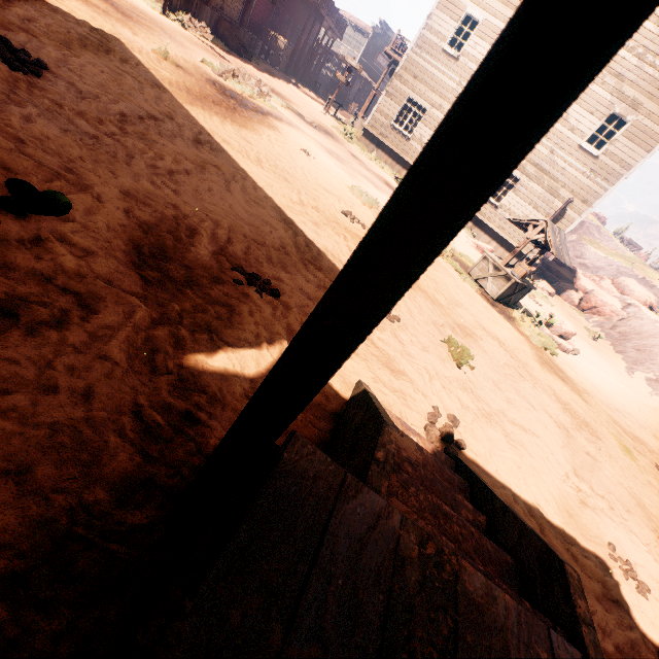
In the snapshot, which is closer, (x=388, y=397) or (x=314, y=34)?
(x=388, y=397)

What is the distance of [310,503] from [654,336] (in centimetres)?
2130

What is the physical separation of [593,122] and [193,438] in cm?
2018

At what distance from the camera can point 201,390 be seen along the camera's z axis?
204 cm

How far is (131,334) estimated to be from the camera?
1.95 metres

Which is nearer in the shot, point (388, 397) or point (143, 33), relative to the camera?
point (388, 397)

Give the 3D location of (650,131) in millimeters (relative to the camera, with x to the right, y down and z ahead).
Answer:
(13400, -8281, 13766)

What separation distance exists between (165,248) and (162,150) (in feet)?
8.33

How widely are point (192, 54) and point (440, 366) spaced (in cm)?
1301

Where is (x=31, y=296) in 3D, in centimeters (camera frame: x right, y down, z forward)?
(-160, -18, 177)

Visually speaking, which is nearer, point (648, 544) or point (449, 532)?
point (449, 532)

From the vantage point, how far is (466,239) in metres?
15.2

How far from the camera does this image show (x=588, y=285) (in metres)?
22.2

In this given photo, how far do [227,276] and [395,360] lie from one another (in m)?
2.11

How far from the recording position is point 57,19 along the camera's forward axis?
5.88 meters

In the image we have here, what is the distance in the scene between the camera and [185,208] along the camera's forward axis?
143 inches

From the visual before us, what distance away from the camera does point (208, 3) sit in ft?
52.9

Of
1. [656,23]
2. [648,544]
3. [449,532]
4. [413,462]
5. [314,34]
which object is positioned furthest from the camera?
[314,34]

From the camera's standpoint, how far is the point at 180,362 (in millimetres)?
2043

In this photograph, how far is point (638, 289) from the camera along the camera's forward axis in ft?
71.9

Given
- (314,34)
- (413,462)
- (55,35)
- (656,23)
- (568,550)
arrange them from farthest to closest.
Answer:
(314,34) > (656,23) > (55,35) > (568,550) > (413,462)

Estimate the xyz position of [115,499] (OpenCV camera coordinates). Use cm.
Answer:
(-88, 70, 136)

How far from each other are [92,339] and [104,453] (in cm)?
69
